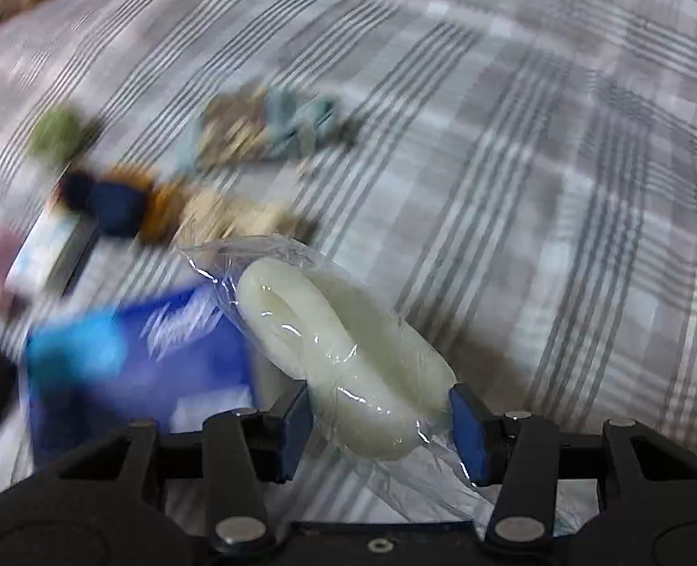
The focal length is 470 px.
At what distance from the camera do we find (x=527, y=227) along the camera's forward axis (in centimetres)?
29.3

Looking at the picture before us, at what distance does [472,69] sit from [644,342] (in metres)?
0.270

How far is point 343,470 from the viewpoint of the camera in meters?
0.236

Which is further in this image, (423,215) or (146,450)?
(423,215)

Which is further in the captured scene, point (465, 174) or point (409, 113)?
point (409, 113)

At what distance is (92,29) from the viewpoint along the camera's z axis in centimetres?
45.0

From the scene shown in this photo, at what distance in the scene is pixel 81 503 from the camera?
58mm

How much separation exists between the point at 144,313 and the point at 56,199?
0.453ft

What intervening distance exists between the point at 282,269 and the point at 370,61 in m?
0.311

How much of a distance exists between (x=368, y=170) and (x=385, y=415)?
0.230 metres

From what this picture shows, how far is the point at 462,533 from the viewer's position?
57 mm

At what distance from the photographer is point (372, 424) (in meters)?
0.121

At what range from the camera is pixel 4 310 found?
30.5cm

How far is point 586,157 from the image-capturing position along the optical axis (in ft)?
1.061

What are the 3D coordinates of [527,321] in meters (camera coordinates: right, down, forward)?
(0.104, 0.023, 0.264)

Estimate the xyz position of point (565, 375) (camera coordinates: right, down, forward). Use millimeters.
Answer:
(123, 53, 250)

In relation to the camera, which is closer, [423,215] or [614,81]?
[423,215]

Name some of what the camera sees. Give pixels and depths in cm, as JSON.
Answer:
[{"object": "bagged white roll", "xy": [346, 361], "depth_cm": 12.7}, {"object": "glossy plastic wrapper", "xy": [270, 266], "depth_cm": 14.8}, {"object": "grey checked sheet", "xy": [529, 126], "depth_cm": 33.9}]
